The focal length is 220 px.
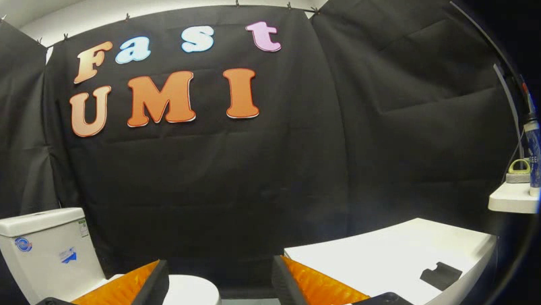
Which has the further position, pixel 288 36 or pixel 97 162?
pixel 288 36

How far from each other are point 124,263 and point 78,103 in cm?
139.7

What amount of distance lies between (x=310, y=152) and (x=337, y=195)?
344mm

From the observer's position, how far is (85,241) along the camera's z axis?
0.523 metres

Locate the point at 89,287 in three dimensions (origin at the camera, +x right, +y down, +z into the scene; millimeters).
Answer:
(-632, 574, 425)

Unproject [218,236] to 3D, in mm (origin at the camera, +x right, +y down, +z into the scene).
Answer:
(-298, 585, 1201)

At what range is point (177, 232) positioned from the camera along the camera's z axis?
1163mm

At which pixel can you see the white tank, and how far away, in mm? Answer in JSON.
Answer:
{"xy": [50, 253], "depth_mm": 311}

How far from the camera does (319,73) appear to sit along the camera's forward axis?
4.290 ft

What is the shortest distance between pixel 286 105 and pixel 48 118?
170.5 cm

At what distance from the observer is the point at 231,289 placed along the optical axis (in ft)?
3.973

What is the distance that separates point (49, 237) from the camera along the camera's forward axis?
33.3 centimetres

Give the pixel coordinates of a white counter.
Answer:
[391, 260]

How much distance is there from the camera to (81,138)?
1.040 metres

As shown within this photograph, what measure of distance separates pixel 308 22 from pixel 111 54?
58.18 inches

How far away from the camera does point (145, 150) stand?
113.1 centimetres

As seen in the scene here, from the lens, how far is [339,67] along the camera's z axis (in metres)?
1.272
